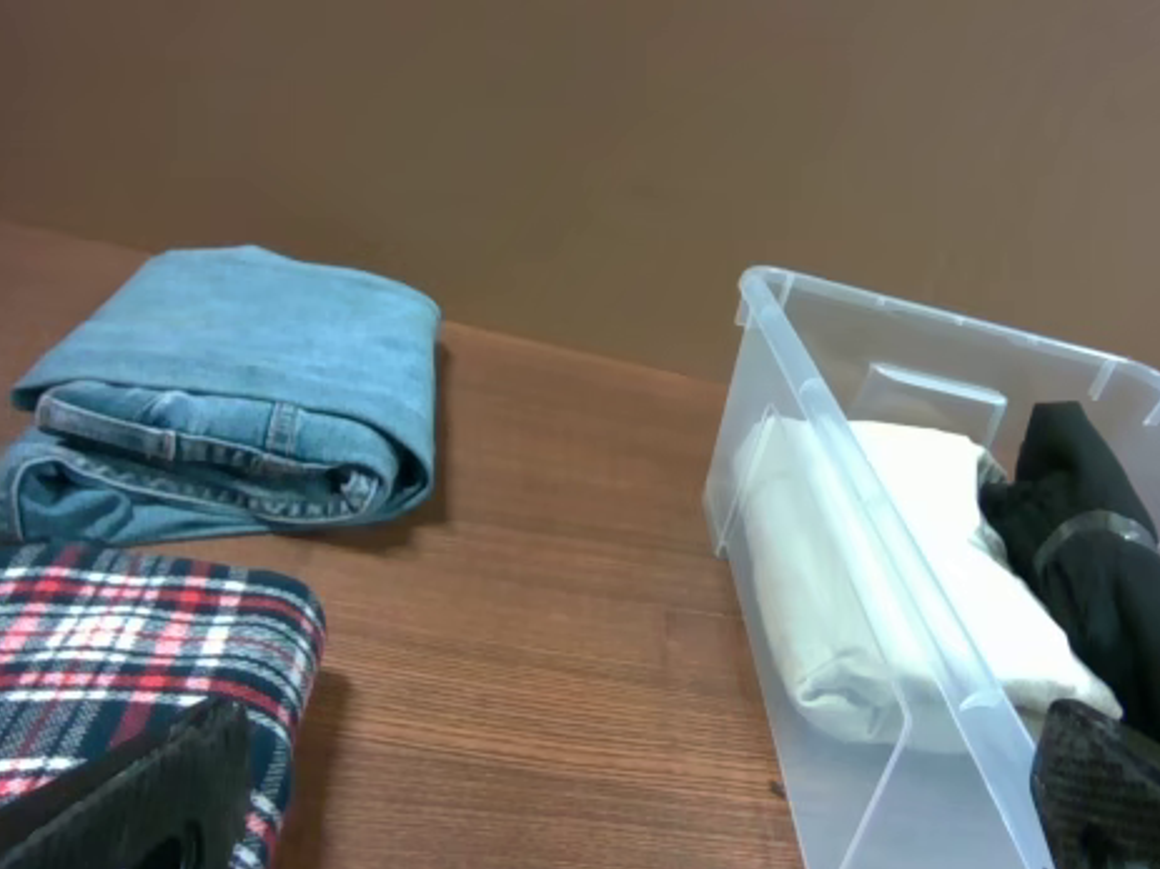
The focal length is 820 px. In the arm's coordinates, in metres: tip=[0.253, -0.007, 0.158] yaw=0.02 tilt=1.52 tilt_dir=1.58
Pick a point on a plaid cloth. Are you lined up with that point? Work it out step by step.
Plaid cloth: pixel (71, 664)
Going straight down, the gripper lands: below the picture
Offset right in the picture ≈ -0.131 m
Offset up in the picture ≈ 0.099 m
Picture right, in the arm's axes = (cos(yaw), sin(yaw)) = (cos(0.02), sin(0.02)) = (1.000, 0.020)
Picture up, in the arm's axes = (-sin(yaw), cos(yaw)) = (-0.020, 1.000)
Move = offset right × picture right + offset up × picture up = -0.131 × (1.000, 0.020) + 0.099 × (-0.020, 1.000) = (-0.133, 0.096) m
Target = tip + move = (0.253, -0.007) + (-0.133, 0.096) = (0.120, 0.089) m
Length of the move = √((-0.133)² + 0.096²) = 0.164 m
Lined up (within 0.02 m)? 0.164 ≥ 0.02, so no
